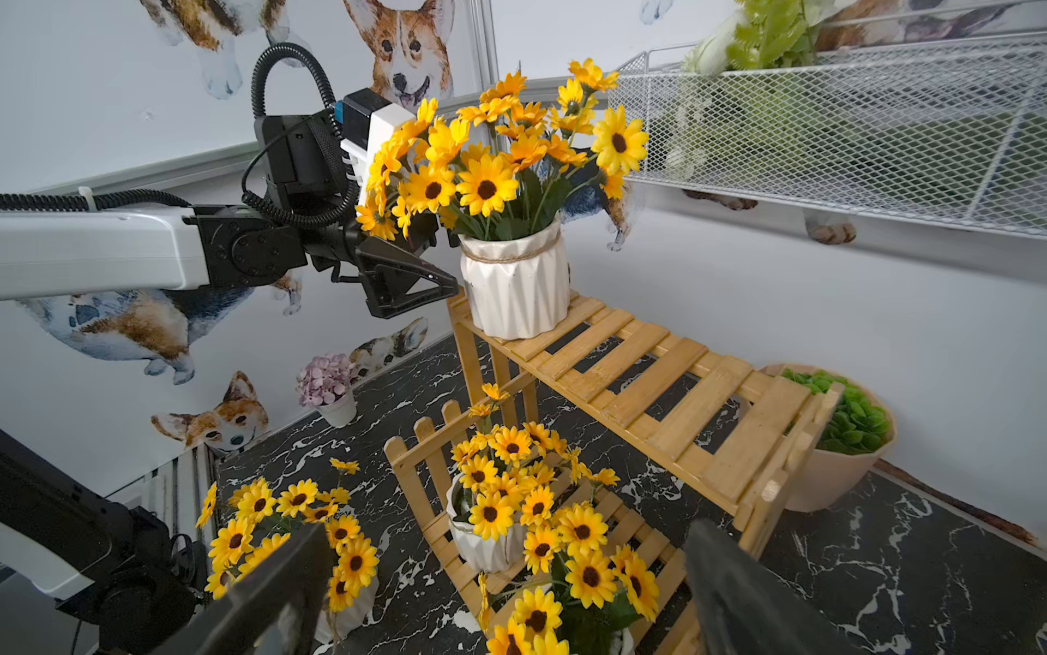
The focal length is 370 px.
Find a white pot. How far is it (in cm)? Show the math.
Pixel: (518, 292)
Edge pixels: (466, 291), (567, 274)
Size in the image = √((567 - 466)² + (291 - 274)²) = 102 px
Real size ≈ 8.5 cm
Distance from the camera = focal length · real size / size in the image = 370 · 8.5 / 102 = 30.8 cm
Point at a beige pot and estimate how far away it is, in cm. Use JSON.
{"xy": [830, 474], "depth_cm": 37.9}
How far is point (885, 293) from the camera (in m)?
0.41
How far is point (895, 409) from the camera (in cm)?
44.9
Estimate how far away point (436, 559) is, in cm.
45.7
